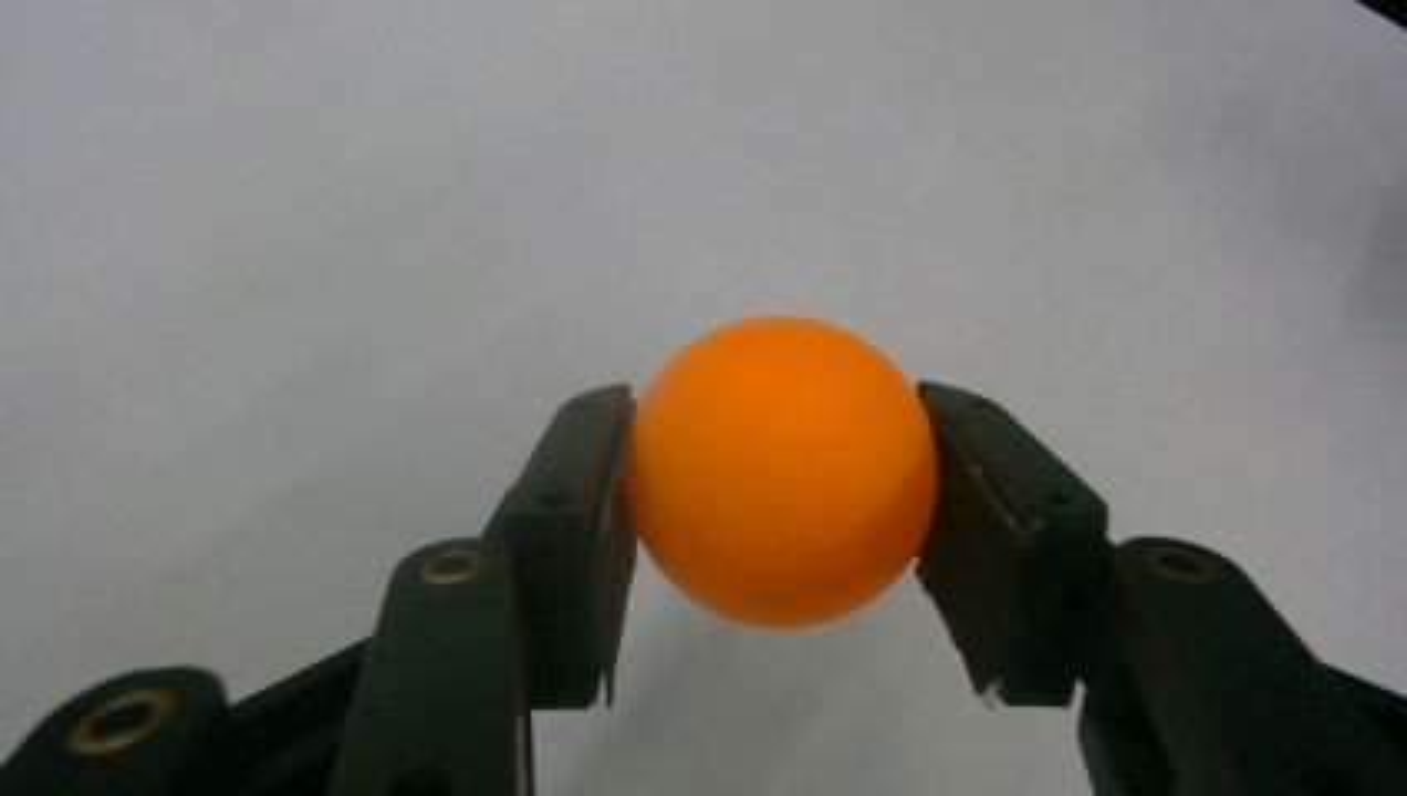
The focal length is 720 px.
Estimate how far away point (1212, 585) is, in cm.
6.4
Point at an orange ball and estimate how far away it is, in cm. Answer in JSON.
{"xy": [784, 456], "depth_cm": 7.0}
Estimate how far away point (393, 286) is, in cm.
18.9
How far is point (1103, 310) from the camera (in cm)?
23.8
